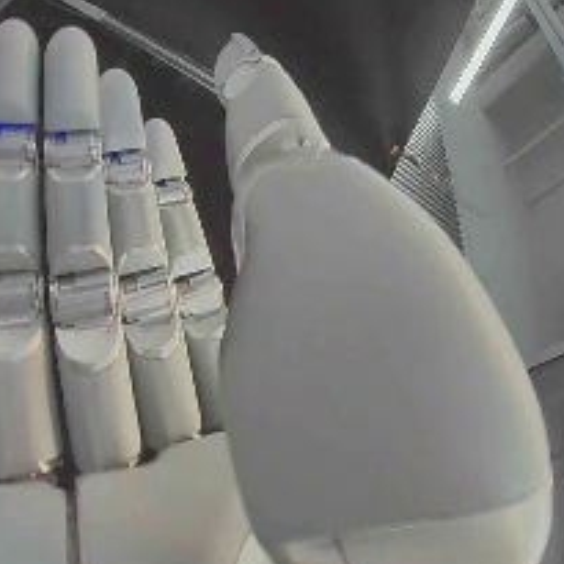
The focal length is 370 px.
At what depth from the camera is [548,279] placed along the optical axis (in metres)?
2.12

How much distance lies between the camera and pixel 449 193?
179.3cm

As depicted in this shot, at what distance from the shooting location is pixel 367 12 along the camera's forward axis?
1.05 meters

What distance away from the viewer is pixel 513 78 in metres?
2.27

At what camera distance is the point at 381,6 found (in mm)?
1042

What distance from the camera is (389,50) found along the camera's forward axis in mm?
1140

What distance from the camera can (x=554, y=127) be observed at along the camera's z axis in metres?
2.15
